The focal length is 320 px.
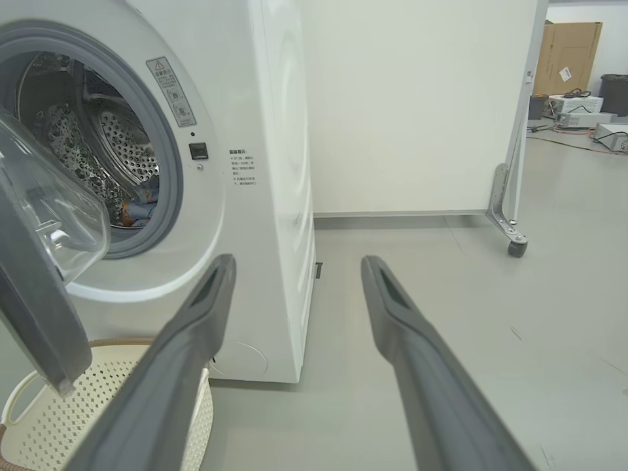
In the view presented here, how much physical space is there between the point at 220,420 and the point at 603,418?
26.18 inches

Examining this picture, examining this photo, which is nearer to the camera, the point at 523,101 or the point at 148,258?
the point at 148,258

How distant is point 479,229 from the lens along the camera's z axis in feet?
4.064

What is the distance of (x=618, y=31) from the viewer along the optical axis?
3.168 meters

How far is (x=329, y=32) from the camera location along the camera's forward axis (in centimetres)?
96.6

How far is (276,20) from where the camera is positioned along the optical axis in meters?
0.465

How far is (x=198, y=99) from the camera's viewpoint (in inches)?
15.15

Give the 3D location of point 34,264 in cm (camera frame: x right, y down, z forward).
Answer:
(-19.4, 2.0, 20.4)

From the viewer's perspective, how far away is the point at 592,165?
1.892 metres

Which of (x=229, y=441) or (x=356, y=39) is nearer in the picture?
(x=229, y=441)

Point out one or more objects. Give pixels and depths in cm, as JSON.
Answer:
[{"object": "cardboard box", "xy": [566, 50], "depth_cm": 326.7}]

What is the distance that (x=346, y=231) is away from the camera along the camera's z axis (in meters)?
1.287

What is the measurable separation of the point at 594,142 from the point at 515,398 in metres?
2.528

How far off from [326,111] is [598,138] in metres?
2.343

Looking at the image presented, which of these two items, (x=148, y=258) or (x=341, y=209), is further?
(x=341, y=209)

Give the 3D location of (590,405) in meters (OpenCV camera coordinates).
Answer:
(0.485, 0.299, 0.568)

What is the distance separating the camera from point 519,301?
2.774 feet

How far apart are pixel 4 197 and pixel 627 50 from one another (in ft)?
15.248
